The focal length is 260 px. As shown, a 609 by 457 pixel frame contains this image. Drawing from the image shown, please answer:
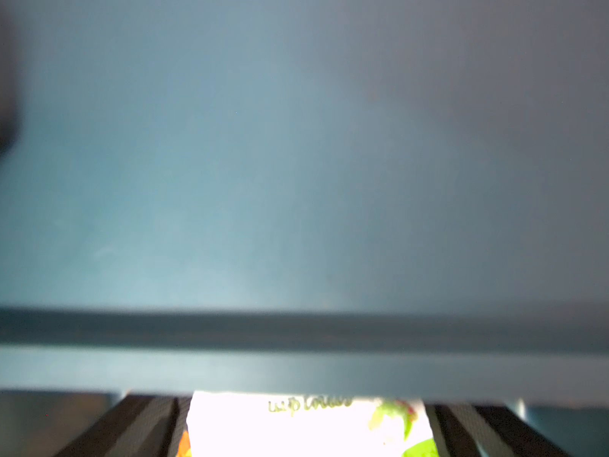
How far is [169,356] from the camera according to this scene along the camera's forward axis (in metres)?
0.04

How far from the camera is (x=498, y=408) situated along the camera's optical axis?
65 mm

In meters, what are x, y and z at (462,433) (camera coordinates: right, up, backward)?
(0.048, -0.058, -0.078)

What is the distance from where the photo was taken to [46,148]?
46mm

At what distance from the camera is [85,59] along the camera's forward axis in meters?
0.05

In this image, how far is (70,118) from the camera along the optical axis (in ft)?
0.15

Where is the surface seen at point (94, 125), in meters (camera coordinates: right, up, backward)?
(-0.038, 0.018, -0.046)

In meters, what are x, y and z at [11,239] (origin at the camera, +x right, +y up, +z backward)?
(-0.052, -0.002, -0.045)

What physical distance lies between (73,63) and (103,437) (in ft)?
0.24

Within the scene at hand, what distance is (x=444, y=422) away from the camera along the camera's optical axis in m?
0.08

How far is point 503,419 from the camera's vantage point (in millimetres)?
63

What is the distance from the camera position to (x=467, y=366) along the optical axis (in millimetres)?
43

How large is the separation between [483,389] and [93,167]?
7.6 cm

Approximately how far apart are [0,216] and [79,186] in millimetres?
15

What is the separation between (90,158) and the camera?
1.80 inches
